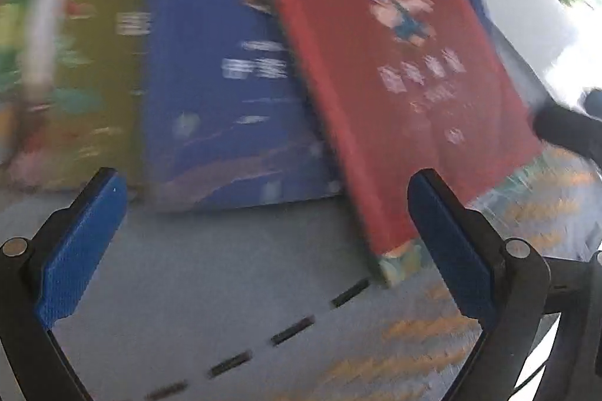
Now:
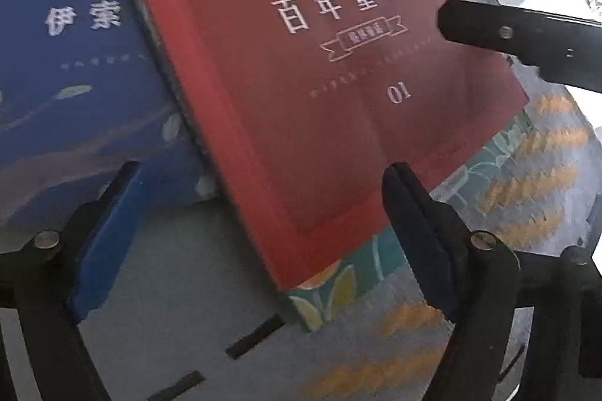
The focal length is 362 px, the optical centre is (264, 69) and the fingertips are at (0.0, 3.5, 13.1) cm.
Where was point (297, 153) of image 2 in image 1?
[391, 170]
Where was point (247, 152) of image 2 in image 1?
[362, 167]
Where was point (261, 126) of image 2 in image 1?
[371, 152]
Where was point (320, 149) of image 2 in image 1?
[404, 169]
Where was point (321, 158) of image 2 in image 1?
[404, 175]
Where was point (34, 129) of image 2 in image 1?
[219, 142]
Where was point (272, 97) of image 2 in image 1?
[378, 135]
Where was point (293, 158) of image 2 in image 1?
[388, 173]
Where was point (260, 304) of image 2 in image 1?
[355, 270]
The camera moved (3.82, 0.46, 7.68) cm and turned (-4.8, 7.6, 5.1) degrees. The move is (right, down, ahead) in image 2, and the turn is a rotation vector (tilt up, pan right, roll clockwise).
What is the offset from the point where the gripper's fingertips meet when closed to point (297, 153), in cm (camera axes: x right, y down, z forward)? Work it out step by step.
Match in image 1: (391, 170)
Lens distortion: too large to triangulate
Estimated depth ≈ 12.8 cm
Right of the camera = (x − centre x) × depth / focal length = (297 − 264) × 12.8 / 362 = 1.2 cm
Down from the camera = (y − centre y) × depth / focal length = (153 − 69) × 12.8 / 362 = 3.0 cm
From the fingertips = (right, down, depth) − fingertips = (1.2, 3.0, 12.8) − (0.0, 3.5, 13.1) = (1.2, -0.5, -0.3) cm
Between the fingers? yes
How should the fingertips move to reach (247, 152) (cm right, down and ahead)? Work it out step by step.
Match in image 1: (362, 167)
Lens distortion: too large to triangulate
Estimated depth ≈ 12.4 cm
Right of the camera = (x − centre x) × depth / focal length = (247 − 264) × 12.4 / 362 = -0.6 cm
Down from the camera = (y − centre y) × depth / focal length = (152 − 69) × 12.4 / 362 = 2.8 cm
From the fingertips = (right, down, depth) − fingertips = (-0.6, 2.8, 12.4) − (0.0, 3.5, 13.1) = (-0.6, -0.7, -0.7) cm
Between the fingers? yes
